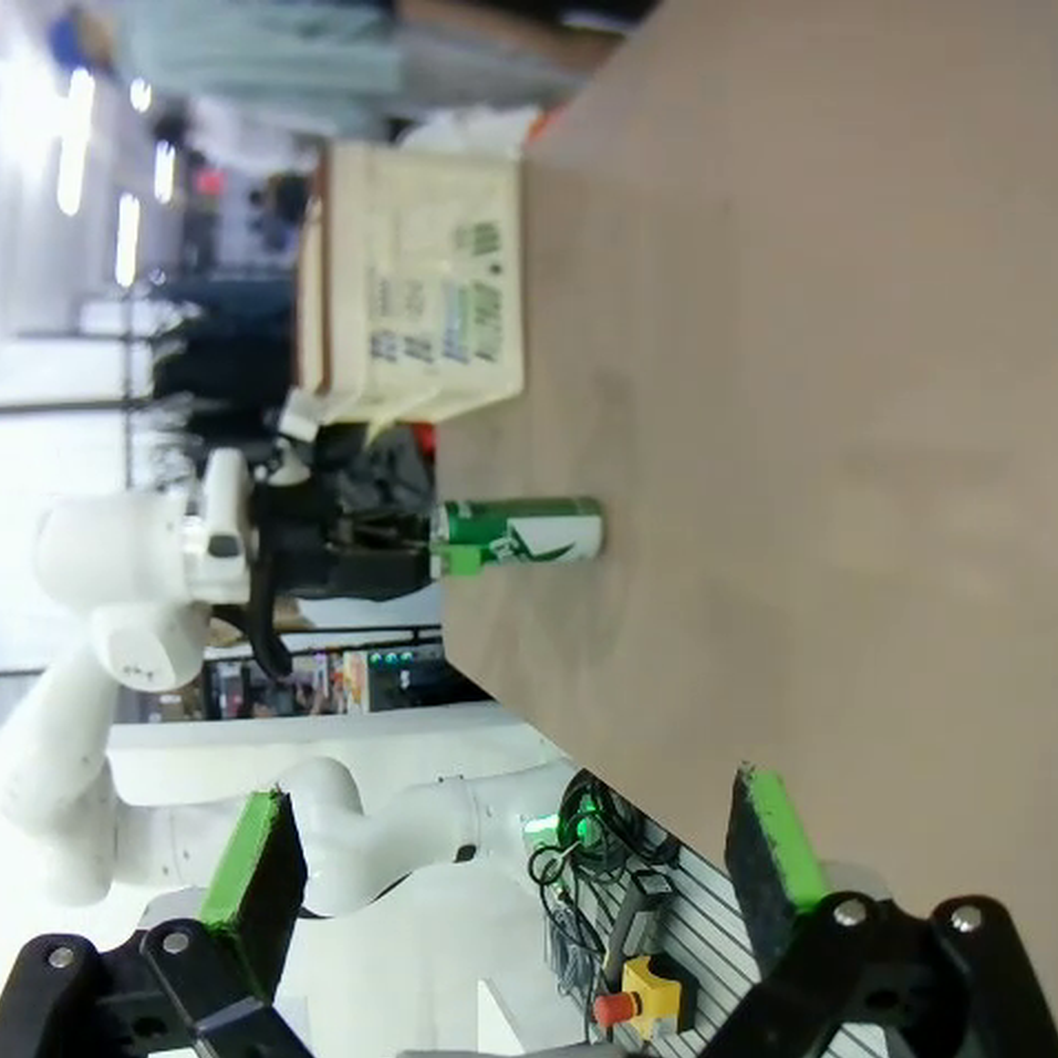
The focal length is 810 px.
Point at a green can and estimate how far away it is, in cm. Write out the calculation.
Location: (512, 530)
Edge pixels: (516, 501), (518, 563)
Span in the image = √((518 - 516)² + (563 - 501)²) = 62 px
True span ≈ 4.9 cm
Distance from the camera = focal length × true span / span in the image = 810 × 4.9 / 62 = 64.0 cm
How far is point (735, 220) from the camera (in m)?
0.449
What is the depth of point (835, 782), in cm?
38.2
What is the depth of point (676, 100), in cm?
49.5
